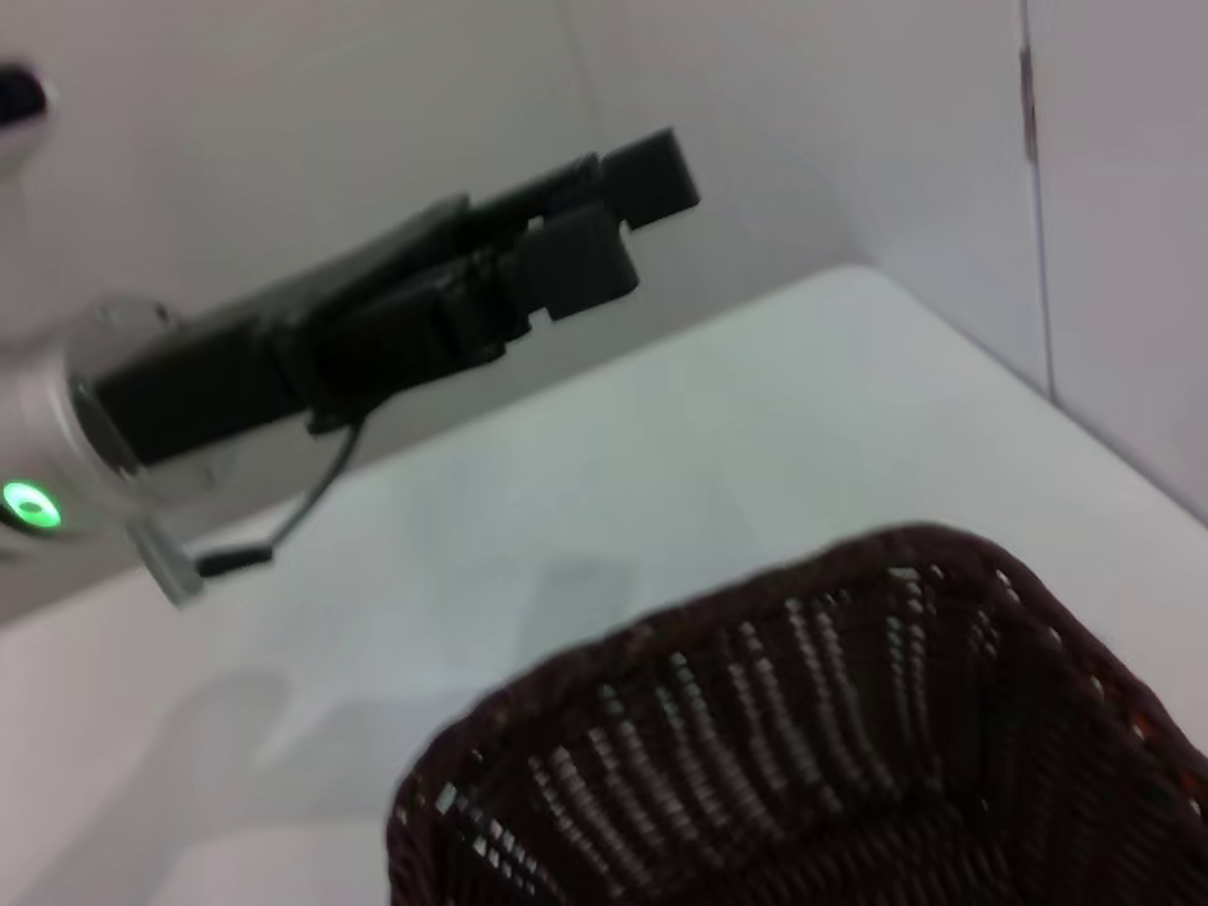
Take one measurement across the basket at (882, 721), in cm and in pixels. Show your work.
Actual size ≈ 18.6 cm
Edges: (467, 716), (1167, 716)
Size in pixels = 1167 − 467 = 700 px
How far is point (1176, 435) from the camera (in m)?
0.437
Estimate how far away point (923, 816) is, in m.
0.359
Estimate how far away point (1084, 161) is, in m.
0.415
